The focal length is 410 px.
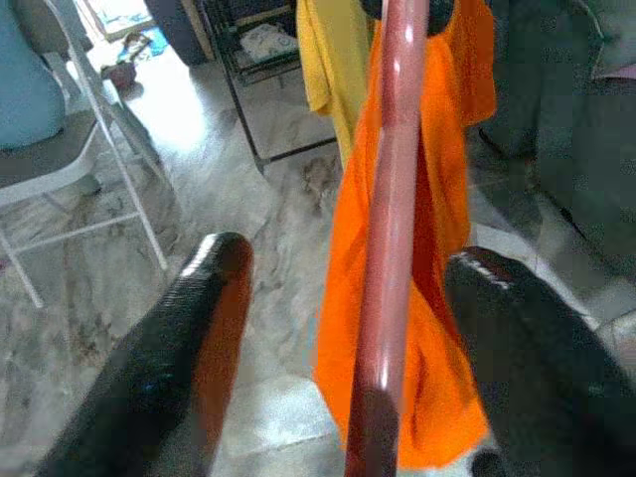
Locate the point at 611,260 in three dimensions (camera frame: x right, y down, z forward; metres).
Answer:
(0.679, 0.056, 0.928)

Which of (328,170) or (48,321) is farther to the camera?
(328,170)

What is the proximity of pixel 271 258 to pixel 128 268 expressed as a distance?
456 mm

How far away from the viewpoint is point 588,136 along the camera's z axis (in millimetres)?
864

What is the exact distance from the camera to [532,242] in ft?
3.388

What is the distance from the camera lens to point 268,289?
3.635ft

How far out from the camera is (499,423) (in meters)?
0.075

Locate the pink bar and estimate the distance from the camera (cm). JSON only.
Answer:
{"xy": [393, 199], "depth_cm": 10.2}

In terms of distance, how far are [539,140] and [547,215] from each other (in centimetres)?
20.2

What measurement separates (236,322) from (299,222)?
1.193 m

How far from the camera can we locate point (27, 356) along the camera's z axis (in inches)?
42.76

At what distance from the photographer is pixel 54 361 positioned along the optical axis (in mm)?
1061

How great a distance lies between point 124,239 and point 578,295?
52.18 inches

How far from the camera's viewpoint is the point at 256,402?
899 mm

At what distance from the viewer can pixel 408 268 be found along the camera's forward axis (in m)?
0.097

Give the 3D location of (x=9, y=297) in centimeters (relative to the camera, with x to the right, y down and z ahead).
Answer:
(-97.0, 19.1, 125.1)

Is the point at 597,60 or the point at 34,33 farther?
the point at 34,33

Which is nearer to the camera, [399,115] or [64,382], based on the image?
[399,115]
